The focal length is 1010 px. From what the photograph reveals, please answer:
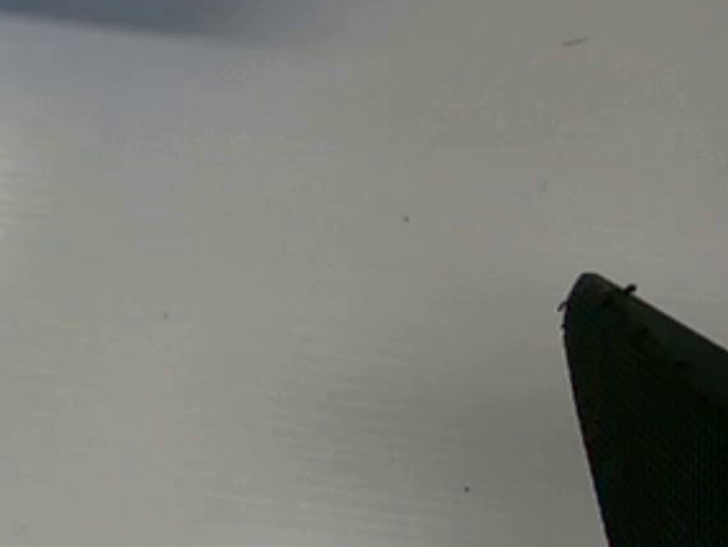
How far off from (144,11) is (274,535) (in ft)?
0.639

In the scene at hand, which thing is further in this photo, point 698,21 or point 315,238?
point 698,21

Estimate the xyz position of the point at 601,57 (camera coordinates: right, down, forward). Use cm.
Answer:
(9.2, -8.4, 38.8)

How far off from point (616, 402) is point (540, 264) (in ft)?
0.856

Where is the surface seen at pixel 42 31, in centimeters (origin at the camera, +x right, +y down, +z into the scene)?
(-11.6, -8.7, 34.8)

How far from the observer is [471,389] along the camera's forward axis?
0.382 metres

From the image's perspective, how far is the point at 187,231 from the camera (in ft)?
1.182

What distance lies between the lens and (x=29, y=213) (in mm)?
349

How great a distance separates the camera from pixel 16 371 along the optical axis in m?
0.350

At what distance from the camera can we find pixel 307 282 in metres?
0.369

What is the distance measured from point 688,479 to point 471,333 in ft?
0.906

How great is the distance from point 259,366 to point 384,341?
0.047m

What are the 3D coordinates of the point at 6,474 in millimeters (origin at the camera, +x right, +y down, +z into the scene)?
(-125, 69, 351)

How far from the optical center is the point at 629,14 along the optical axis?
0.390 metres

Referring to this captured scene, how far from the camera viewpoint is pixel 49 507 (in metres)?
0.355

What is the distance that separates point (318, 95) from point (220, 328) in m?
0.092

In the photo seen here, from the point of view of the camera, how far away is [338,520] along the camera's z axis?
1.228 ft

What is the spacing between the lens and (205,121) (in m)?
0.360

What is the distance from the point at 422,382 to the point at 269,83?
0.124 metres

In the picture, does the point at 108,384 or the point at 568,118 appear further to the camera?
the point at 568,118

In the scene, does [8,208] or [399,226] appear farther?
[399,226]
